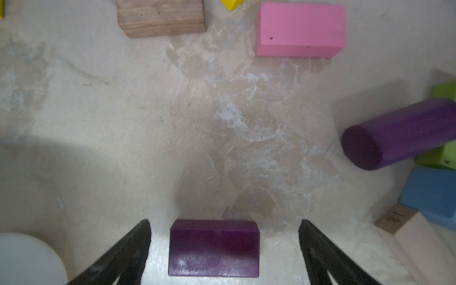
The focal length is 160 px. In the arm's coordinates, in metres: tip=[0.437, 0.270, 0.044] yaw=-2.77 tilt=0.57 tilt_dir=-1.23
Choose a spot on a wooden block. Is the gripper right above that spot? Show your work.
Wooden block: at (161, 18)
Where the gripper would land: (225, 224)
Error right in the image ≈ -0.046 m
Error up in the image ≈ 0.131 m
Image right, in the arm's axes = (cos(yaw), sin(yaw)) = (cos(-2.77), sin(-2.77)) = (-0.932, -0.363)
Image up, in the arm's axes = (-sin(yaw), cos(yaw)) = (0.363, -0.932)
Move = error right * image right + error up * image up = -0.046 * (-0.932, -0.363) + 0.131 * (0.363, -0.932) = (0.090, -0.105) m
New position = tip + move = (0.437, 0.270) + (0.090, -0.105) = (0.527, 0.165) m
Distance to move = sqrt(0.090^2 + (-0.105)^2) = 0.138 m
Lined up (within 0.02 m)? 0.138 >= 0.02, so no
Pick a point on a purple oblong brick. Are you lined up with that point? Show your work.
Purple oblong brick: at (214, 247)
Where the gripper would land: (225, 224)
Error right in the image ≈ -0.007 m
Error up in the image ≈ -0.013 m
Image right, in the arm's axes = (cos(yaw), sin(yaw)) = (cos(-2.77), sin(-2.77)) = (-0.932, -0.363)
Image up, in the arm's axes = (-sin(yaw), cos(yaw)) = (0.363, -0.932)
Move = error right * image right + error up * image up = -0.007 * (-0.932, -0.363) + (-0.013) * (0.363, -0.932) = (0.002, 0.015) m
New position = tip + move = (0.437, 0.270) + (0.002, 0.015) = (0.439, 0.285) m
Distance to move = sqrt(0.002^2 + 0.015^2) = 0.015 m
Lined up (within 0.02 m)? 0.015 < 0.02, so yes
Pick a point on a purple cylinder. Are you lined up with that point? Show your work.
Purple cylinder: at (399, 133)
Where the gripper would land: (225, 224)
Error right in the image ≈ 0.104 m
Error up in the image ≈ 0.056 m
Image right, in the arm's axes = (cos(yaw), sin(yaw)) = (cos(-2.77), sin(-2.77)) = (-0.932, -0.363)
Image up, in the arm's axes = (-sin(yaw), cos(yaw)) = (0.363, -0.932)
Move = error right * image right + error up * image up = 0.104 * (-0.932, -0.363) + 0.056 * (0.363, -0.932) = (-0.077, -0.090) m
New position = tip + move = (0.437, 0.270) + (-0.077, -0.090) = (0.360, 0.180) m
Distance to move = sqrt((-0.077)^2 + (-0.090)^2) = 0.118 m
Lined up (within 0.02 m)? 0.118 >= 0.02, so no
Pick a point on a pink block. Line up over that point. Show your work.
Pink block: at (299, 29)
Where the gripper would land: (225, 224)
Error right in the image ≈ 0.050 m
Error up in the image ≈ 0.124 m
Image right, in the arm's axes = (cos(yaw), sin(yaw)) = (cos(-2.77), sin(-2.77)) = (-0.932, -0.363)
Image up, in the arm's axes = (-sin(yaw), cos(yaw)) = (0.363, -0.932)
Move = error right * image right + error up * image up = 0.050 * (-0.932, -0.363) + 0.124 * (0.363, -0.932) = (-0.002, -0.134) m
New position = tip + move = (0.437, 0.270) + (-0.002, -0.134) = (0.435, 0.136) m
Distance to move = sqrt((-0.002)^2 + (-0.134)^2) = 0.134 m
Lined up before the move (within 0.02 m)? 0.134 >= 0.02, so no
